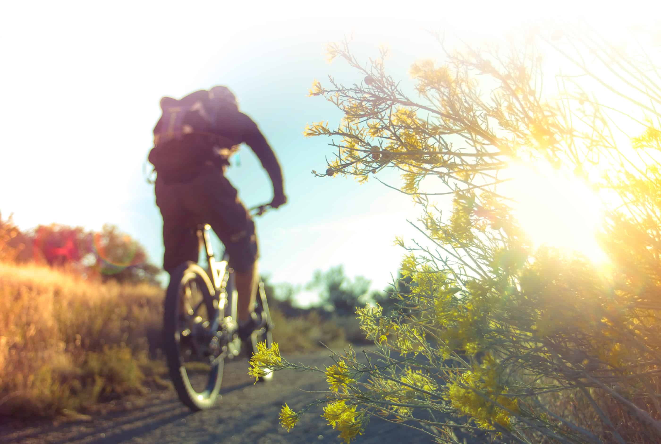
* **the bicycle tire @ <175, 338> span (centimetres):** 68
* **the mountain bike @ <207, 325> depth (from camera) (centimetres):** 287
